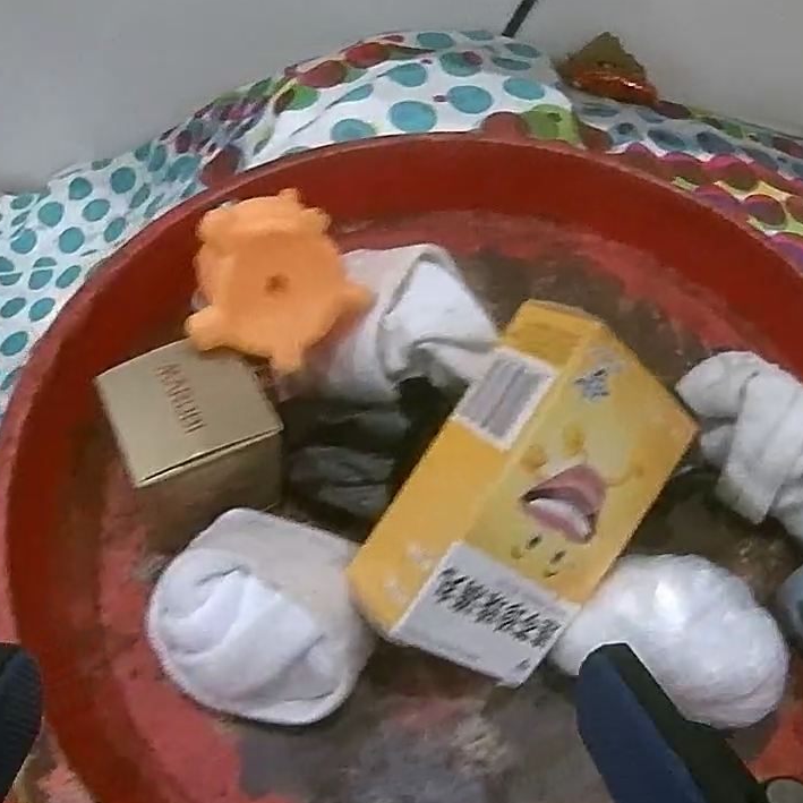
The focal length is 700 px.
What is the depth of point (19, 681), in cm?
9.5
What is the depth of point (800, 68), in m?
0.322
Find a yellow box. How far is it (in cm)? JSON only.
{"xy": [553, 456], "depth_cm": 15.1}
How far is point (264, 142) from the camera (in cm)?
36.4
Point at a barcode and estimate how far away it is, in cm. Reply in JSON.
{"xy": [496, 406], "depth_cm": 16.0}
